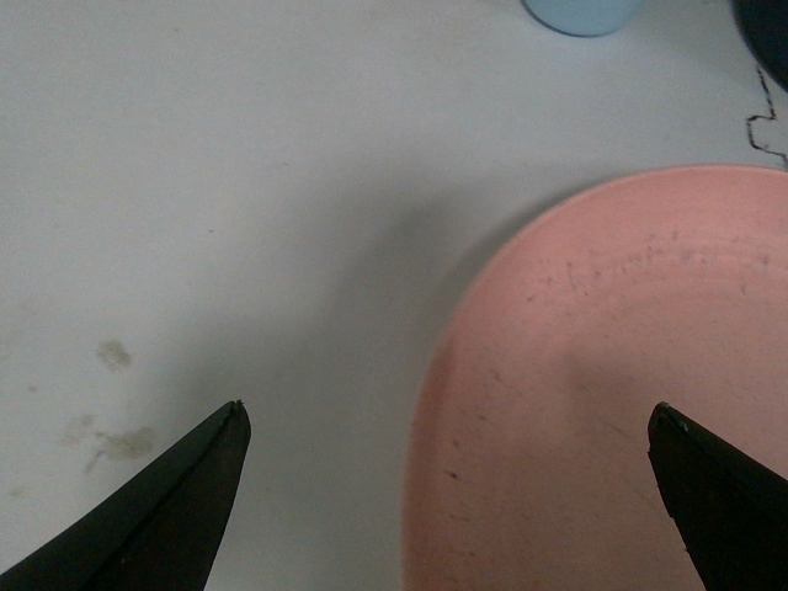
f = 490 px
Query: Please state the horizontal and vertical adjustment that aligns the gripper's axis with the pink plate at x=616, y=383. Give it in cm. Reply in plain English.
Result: The alignment correction needed for the pink plate at x=616, y=383 in the end effector's frame is 6.4 centimetres to the right and 3.4 centimetres down.
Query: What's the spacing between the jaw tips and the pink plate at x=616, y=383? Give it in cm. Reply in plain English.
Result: Right now, the pink plate at x=616, y=383 is 8.8 centimetres from the gripper tips.
